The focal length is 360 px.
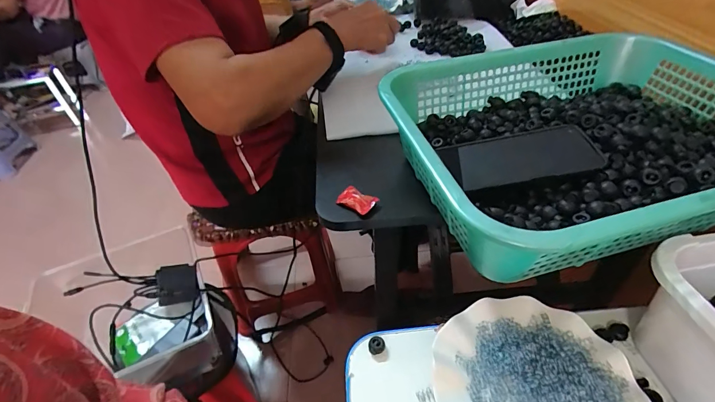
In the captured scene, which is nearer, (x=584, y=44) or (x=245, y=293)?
(x=584, y=44)

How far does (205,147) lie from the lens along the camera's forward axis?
63.7 cm

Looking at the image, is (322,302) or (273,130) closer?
(273,130)

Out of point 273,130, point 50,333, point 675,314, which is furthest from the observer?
point 273,130

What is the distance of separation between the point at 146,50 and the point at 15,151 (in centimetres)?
230.4

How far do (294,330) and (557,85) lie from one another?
92.8cm

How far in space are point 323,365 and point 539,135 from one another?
2.774 feet

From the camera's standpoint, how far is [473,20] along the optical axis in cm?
82.8

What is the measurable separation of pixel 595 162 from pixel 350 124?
42.9 centimetres

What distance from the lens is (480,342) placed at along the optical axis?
1.258 ft

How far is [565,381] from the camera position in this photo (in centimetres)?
33.9

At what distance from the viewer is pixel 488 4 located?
82.8 cm

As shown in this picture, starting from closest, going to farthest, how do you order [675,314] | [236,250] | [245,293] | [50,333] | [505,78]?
[50,333]
[675,314]
[505,78]
[236,250]
[245,293]

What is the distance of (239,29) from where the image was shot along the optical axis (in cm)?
68.8

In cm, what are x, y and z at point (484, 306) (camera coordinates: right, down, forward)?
(14.1, 11.7, 40.4)

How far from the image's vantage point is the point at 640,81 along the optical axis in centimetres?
51.1

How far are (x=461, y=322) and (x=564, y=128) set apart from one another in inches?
9.74

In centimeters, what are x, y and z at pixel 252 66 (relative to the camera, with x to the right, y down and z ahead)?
(-13.1, -16.8, 45.5)

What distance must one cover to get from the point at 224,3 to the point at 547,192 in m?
0.547

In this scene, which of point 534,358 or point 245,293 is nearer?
point 534,358

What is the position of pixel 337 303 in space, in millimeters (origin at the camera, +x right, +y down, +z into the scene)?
(-61, 318, 1129)

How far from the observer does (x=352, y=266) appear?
1.369 metres

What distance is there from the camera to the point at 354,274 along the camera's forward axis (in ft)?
4.499
